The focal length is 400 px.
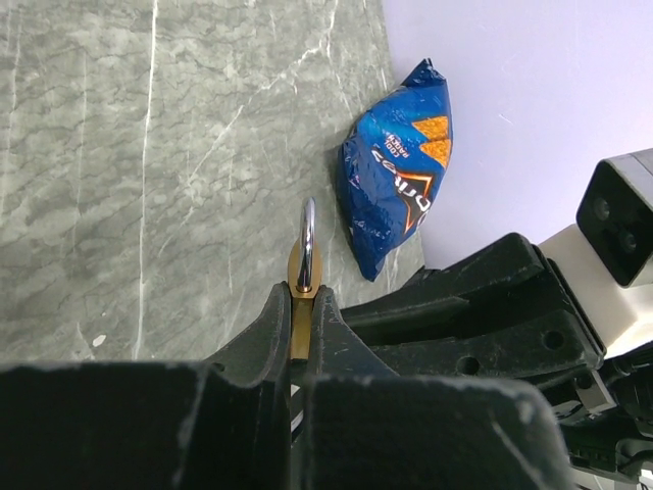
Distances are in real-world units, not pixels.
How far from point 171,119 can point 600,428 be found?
1.149 ft

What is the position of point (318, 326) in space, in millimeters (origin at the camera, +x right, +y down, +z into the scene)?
(-2, 20, 102)

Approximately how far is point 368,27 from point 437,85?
123 mm

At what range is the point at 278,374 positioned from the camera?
73 millimetres

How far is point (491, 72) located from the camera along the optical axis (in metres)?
0.568

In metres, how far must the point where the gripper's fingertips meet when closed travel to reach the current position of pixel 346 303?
0.318

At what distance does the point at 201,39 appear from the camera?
308 millimetres

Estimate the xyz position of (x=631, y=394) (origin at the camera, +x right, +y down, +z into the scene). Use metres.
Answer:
(0.153, 0.074, 0.198)

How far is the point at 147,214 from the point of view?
265mm

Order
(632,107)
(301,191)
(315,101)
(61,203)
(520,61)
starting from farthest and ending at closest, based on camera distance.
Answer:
(520,61) > (632,107) > (315,101) > (301,191) > (61,203)

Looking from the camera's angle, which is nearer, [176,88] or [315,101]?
[176,88]

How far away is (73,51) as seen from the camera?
9.12 inches

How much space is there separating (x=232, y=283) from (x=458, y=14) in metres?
0.513

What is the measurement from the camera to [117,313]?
0.807 ft

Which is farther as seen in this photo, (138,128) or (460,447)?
(138,128)

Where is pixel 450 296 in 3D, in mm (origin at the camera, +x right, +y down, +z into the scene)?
(56, 22, 178)

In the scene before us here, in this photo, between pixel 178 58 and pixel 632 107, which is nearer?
pixel 178 58

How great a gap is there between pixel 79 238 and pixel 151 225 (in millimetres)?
47

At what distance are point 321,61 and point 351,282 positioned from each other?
0.253 metres

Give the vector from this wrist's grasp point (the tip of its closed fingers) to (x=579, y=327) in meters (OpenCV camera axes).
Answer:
(0.105, 0.013, 0.005)

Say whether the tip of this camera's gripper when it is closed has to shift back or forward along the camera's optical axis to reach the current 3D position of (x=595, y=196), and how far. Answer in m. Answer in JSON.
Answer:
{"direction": "forward", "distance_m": 0.021}

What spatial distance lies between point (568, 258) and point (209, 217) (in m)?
0.239

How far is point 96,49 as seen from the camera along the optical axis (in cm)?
24.2

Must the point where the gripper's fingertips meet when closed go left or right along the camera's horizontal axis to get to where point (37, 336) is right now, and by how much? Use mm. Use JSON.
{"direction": "left", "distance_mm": 147}

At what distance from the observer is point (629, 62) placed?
487 mm

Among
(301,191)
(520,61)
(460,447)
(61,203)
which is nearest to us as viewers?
(460,447)

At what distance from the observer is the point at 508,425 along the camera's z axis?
0.102 ft
